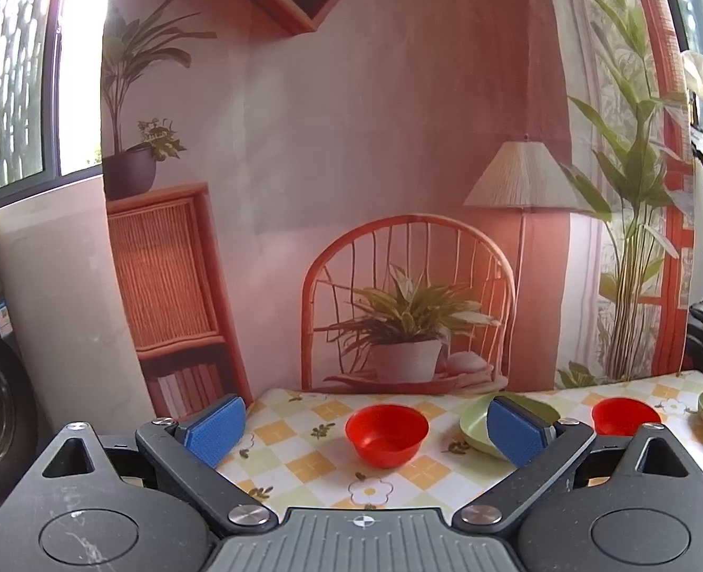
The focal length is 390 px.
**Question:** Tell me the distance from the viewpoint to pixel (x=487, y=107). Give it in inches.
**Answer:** Close to 24.2 in.

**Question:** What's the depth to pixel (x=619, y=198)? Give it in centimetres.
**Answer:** Somewhere near 67.2 cm.

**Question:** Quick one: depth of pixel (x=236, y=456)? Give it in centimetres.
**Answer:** Maybe 55.1 cm.

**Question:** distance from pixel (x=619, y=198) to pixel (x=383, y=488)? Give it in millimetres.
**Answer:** Roughly 715 mm in a straight line.

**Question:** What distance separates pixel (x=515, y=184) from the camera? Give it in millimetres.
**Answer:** Close to 655 mm.

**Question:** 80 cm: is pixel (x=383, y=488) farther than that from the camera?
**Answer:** no

